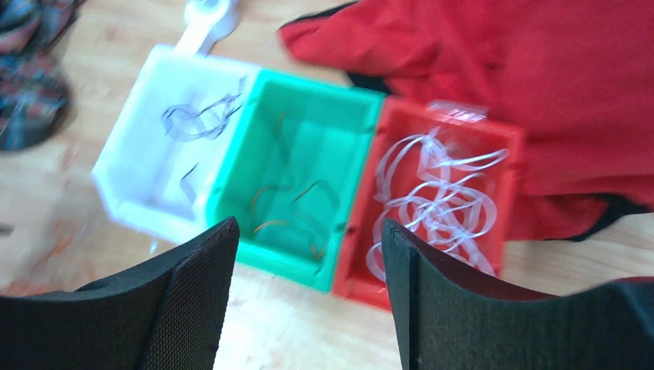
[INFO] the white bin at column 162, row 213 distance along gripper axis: 10.7 cm
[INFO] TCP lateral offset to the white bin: Left 15.5 cm
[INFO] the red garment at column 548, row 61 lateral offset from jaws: Right 18.2 cm
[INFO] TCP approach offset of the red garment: 15.9 cm
